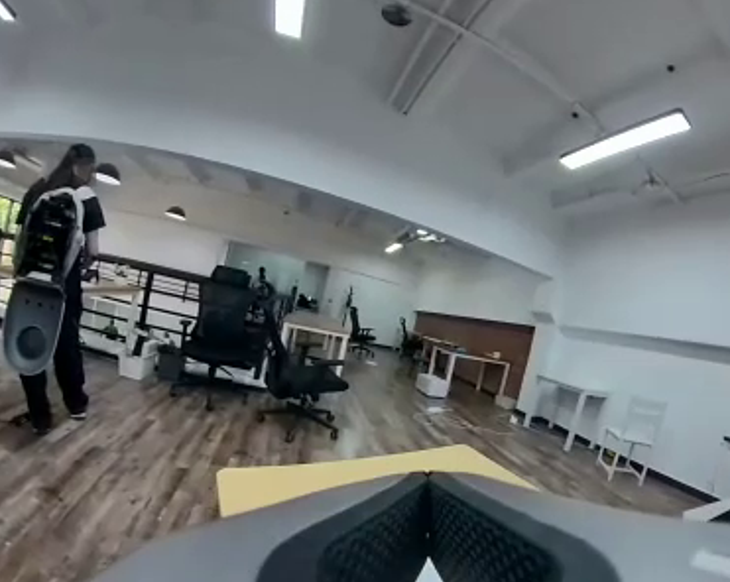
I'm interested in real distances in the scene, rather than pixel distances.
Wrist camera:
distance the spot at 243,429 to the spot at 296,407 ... 0.51 metres
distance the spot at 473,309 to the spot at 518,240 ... 2.55 metres
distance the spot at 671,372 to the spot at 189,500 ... 4.30 metres
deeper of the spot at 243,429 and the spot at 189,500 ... The spot at 243,429
